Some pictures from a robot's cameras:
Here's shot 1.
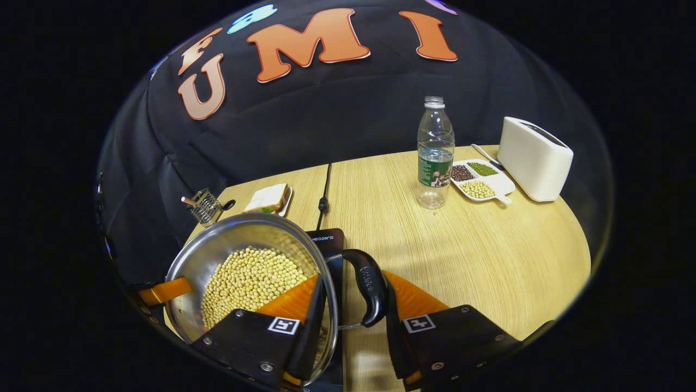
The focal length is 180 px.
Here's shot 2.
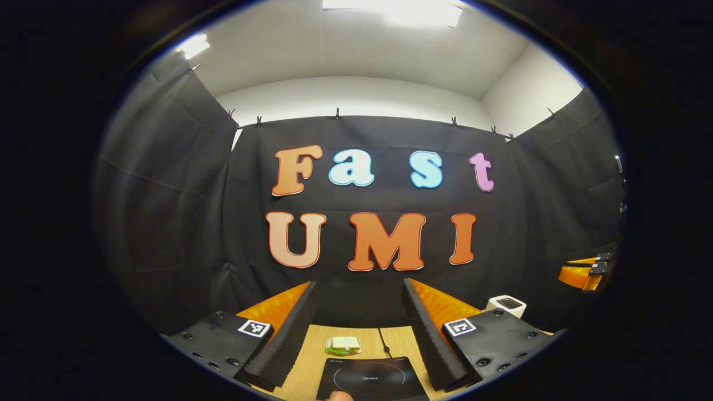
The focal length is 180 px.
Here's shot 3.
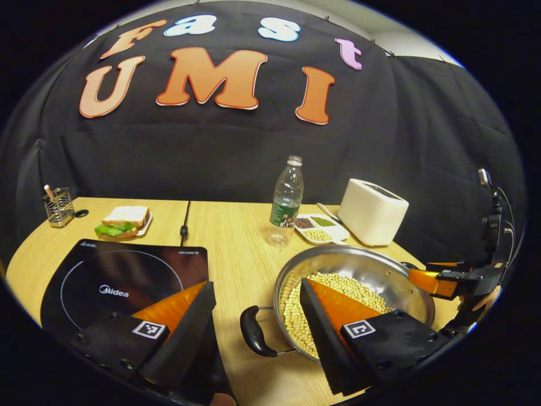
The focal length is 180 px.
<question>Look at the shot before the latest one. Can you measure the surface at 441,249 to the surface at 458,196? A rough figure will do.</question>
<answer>Just about 324 mm.</answer>
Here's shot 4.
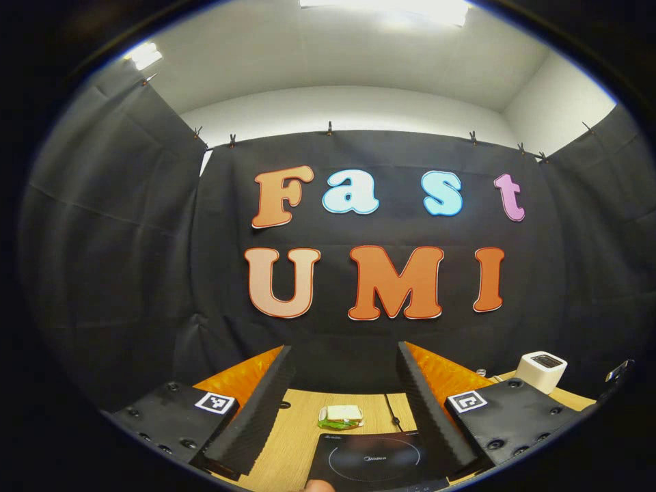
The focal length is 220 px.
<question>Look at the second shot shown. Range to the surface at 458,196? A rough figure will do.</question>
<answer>The depth is 824 mm.</answer>
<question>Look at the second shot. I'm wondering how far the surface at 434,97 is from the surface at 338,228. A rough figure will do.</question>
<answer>Around 2591 mm.</answer>
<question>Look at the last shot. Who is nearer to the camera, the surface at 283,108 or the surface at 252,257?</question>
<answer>The surface at 252,257.</answer>
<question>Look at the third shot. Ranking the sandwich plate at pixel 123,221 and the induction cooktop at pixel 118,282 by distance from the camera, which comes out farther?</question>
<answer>I'd go with the sandwich plate.</answer>
